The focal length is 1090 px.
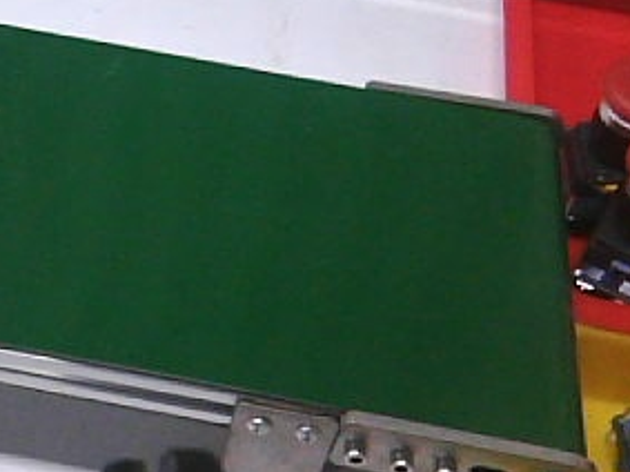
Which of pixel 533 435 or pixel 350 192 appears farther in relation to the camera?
pixel 350 192

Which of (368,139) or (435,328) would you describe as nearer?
(435,328)

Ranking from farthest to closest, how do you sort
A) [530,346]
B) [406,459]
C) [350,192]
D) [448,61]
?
[448,61] > [350,192] > [530,346] > [406,459]

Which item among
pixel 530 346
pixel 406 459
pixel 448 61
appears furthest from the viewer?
pixel 448 61

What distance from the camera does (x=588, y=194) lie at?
48.2cm

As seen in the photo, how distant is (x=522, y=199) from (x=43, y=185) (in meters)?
0.175

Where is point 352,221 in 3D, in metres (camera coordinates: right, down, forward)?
(0.013, -0.005, 0.397)

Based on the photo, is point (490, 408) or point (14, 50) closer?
point (490, 408)

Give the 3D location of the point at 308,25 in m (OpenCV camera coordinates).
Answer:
(-0.004, -0.108, 0.567)

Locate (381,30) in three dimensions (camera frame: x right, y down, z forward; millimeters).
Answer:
(33, -105, 575)

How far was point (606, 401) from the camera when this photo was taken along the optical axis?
0.451m

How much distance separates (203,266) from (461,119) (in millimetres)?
128

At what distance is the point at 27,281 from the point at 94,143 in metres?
0.067

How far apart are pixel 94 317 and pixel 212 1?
0.263m

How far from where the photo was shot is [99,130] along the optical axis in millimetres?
401

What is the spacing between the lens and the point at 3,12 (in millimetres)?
534

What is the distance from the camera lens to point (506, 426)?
35.5 cm

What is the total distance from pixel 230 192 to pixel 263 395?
0.274ft

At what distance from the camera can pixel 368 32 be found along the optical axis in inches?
22.50

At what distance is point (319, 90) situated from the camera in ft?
1.429

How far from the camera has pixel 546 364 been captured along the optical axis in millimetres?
373

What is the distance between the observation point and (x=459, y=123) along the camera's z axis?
1.437 ft

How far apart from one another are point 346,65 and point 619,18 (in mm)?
155
